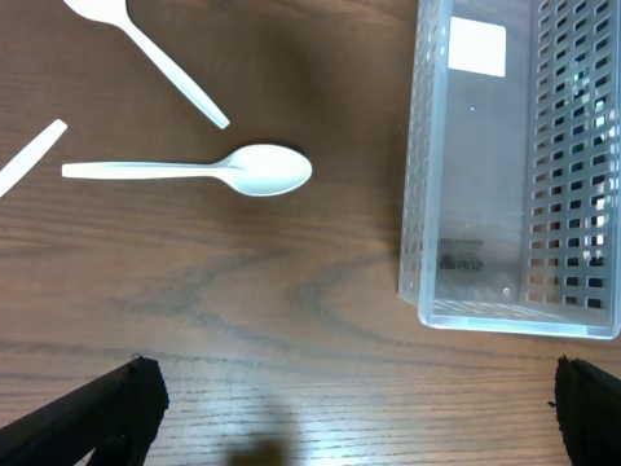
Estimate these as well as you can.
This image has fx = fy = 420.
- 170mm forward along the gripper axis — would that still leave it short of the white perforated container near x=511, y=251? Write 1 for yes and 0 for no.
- 1
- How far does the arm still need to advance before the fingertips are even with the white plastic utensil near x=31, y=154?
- 202mm
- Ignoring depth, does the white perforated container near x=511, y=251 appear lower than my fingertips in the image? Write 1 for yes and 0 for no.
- 0
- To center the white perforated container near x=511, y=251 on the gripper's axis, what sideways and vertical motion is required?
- Right: 127mm, down: 91mm
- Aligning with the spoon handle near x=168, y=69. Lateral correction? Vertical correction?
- Left: 133mm, up: 46mm
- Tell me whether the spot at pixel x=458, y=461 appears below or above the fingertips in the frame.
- Below
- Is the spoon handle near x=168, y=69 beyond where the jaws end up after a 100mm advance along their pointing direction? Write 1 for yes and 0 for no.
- 1
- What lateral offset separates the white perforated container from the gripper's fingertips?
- Right: 127mm
